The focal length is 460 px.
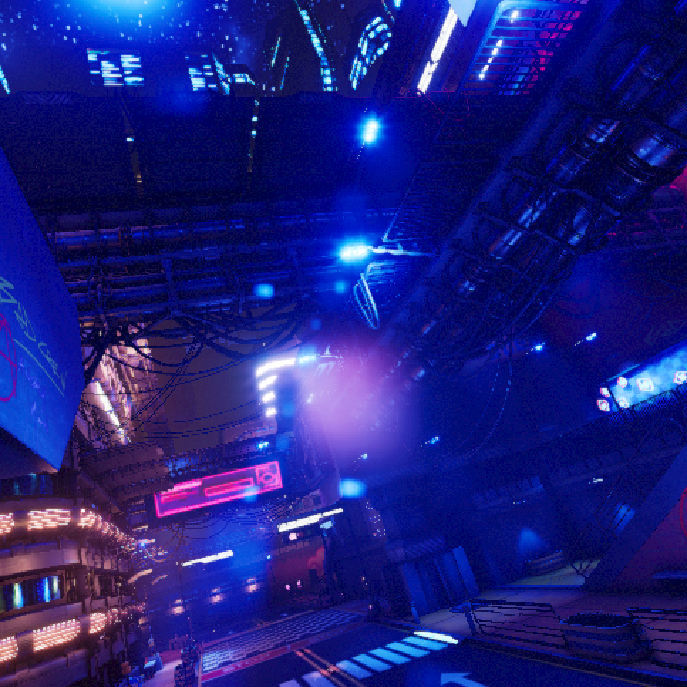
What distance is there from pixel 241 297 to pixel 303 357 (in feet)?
15.3

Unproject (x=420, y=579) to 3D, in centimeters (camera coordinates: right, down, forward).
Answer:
(422, 1335, 2525)

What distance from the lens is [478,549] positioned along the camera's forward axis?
1081 inches

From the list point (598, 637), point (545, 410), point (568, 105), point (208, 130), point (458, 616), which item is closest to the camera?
point (568, 105)

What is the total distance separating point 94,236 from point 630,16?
16.7 metres

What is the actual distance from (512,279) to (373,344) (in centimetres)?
705

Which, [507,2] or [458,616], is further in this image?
[458,616]

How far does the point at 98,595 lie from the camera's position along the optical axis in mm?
24050

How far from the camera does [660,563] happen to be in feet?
56.1

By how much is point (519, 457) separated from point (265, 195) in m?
23.4

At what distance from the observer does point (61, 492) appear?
20856 millimetres

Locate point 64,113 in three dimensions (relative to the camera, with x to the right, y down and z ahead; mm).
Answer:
(-8846, -7234, 14129)

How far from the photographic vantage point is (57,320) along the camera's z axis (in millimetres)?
10848

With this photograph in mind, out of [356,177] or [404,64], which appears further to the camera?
[404,64]

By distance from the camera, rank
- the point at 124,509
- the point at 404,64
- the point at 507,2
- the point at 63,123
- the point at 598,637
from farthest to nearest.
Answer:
the point at 404,64
the point at 124,509
the point at 63,123
the point at 598,637
the point at 507,2

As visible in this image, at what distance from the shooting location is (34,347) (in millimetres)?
8487

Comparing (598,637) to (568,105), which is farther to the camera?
(598,637)

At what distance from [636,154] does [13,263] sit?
13.7 metres

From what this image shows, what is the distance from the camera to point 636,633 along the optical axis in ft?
38.0

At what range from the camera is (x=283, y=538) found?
29.0 m

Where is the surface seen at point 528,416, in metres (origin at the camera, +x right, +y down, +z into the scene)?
(12.50, 5.11, 32.34)

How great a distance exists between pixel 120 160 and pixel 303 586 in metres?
60.2

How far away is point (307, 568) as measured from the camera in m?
62.6
